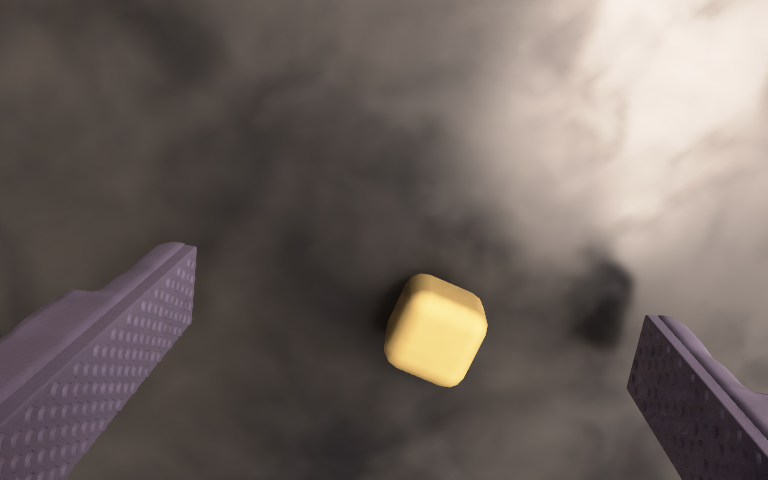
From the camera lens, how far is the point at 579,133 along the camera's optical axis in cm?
21.2

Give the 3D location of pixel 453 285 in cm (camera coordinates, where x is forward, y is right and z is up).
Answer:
(21.9, 2.1, -1.4)

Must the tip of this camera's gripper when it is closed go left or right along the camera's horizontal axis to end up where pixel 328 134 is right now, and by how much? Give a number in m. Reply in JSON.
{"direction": "left", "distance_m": 0.026}

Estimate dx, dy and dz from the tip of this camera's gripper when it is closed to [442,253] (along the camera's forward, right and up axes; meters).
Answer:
(0.017, 0.009, 0.018)

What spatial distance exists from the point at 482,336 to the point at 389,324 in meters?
0.03

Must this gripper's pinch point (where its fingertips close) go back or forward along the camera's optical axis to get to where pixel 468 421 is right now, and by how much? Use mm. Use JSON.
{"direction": "forward", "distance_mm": 32}

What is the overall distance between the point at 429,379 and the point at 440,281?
30 mm

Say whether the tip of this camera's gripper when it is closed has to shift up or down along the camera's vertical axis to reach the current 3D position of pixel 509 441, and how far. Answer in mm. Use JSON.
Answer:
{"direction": "down", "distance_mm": 45}

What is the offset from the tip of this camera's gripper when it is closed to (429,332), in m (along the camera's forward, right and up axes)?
(-0.004, 0.004, -0.004)

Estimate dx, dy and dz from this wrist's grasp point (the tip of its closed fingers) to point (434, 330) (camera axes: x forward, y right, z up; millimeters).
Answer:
(-4, 5, -3)

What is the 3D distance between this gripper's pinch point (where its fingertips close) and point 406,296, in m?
0.007

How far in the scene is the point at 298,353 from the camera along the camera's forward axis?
0.23 meters

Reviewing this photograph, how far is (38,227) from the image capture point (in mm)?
227

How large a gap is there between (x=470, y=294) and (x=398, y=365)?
32mm

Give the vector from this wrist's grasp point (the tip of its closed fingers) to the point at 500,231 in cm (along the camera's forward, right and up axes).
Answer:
(1.4, 2.7, 2.5)

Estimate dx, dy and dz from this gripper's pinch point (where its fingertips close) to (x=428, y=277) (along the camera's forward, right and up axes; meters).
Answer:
(0.010, 0.005, 0.011)

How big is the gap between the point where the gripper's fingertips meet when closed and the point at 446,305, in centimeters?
1.0

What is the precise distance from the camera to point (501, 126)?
0.21m

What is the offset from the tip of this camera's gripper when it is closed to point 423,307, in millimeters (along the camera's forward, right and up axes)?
(-5, 2, 4)

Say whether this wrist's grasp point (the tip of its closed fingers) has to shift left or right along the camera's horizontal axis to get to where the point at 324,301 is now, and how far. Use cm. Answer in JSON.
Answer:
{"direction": "left", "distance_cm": 2.8}
